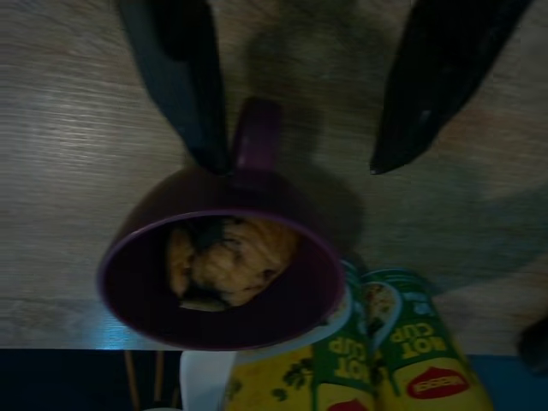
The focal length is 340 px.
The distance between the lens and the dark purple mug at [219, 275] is 15.5 centimetres.
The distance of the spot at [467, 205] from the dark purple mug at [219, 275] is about 15.9 centimetres.
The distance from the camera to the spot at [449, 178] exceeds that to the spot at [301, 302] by 2.6 centimetres.
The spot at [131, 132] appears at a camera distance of 16.3 centimetres.
